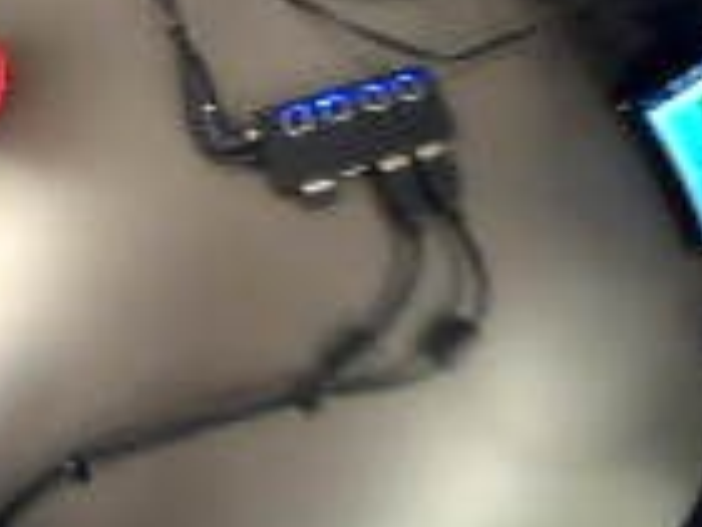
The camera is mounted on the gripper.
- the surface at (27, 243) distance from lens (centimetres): 14.2
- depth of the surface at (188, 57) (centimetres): 14.8
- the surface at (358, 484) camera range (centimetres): 17.1
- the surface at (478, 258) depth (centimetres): 18.6
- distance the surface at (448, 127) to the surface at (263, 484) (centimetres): 17.9
